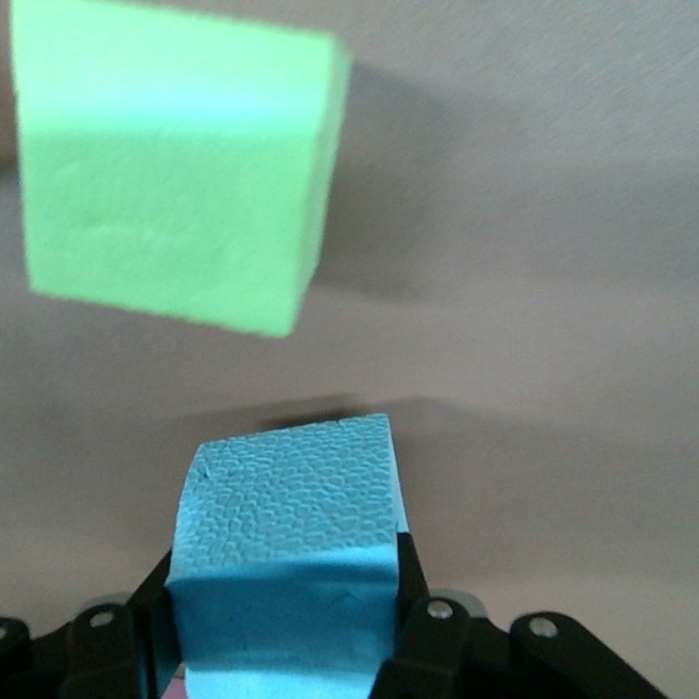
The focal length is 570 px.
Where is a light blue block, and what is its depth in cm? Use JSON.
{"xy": [284, 583], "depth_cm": 12.2}
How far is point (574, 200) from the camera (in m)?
0.164
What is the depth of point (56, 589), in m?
0.241
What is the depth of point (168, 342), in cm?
19.3
